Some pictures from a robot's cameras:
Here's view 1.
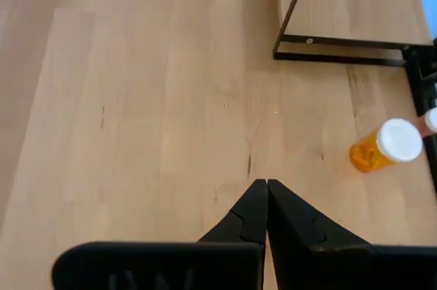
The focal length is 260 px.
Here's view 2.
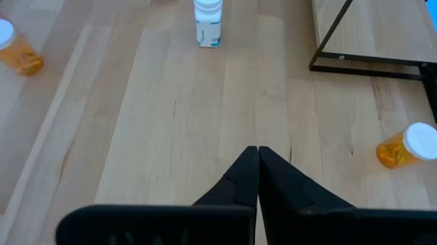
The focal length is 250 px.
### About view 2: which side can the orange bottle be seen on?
Left

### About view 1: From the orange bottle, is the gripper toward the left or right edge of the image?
Left

